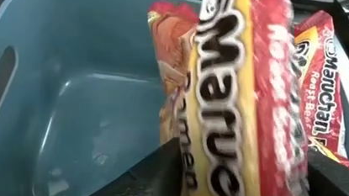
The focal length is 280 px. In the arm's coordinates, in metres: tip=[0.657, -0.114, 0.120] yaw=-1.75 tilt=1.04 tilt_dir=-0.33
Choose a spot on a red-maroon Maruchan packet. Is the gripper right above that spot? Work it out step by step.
Red-maroon Maruchan packet: pixel (251, 56)
Where the gripper would land: (241, 153)
Error right in the picture ~ -0.013 m (measured parallel to the ground, though from here the point appears right of the landing spot)
Error up in the picture ~ 0.001 m
Picture right, in the arm's axes = (cos(yaw), sin(yaw)) = (cos(-1.75), sin(-1.75)) = (-0.178, -0.984)
Picture up, in the arm's axes = (-sin(yaw), cos(yaw)) = (0.984, -0.178)
Move = error right * picture right + error up * picture up = -0.013 * (-0.178, -0.984) + 0.001 * (0.984, -0.178) = (0.003, 0.013) m
New position = tip + move = (0.657, -0.114) + (0.003, 0.013) = (0.660, -0.101) m
Distance to move = sqrt(0.003**2 + 0.013**2) = 0.013 m
Lined up (within 0.02 m)? 0.013 < 0.02, so yes
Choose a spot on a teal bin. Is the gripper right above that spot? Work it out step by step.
Teal bin: pixel (46, 98)
Where the gripper would land: (241, 153)
Error right in the picture ~ -0.104 m
Error up in the picture ~ 0.059 m
Picture right, in the arm's axes = (cos(yaw), sin(yaw)) = (cos(-1.75), sin(-1.75)) = (-0.178, -0.984)
Picture up, in the arm's axes = (-sin(yaw), cos(yaw)) = (0.984, -0.178)
Move = error right * picture right + error up * picture up = -0.104 * (-0.178, -0.984) + 0.059 * (0.984, -0.178) = (0.077, 0.092) m
New position = tip + move = (0.657, -0.114) + (0.077, 0.092) = (0.734, -0.022) m
Distance to move = sqrt(0.077**2 + 0.092**2) = 0.120 m
Lined up (within 0.02 m)? 0.120 >= 0.02, so no
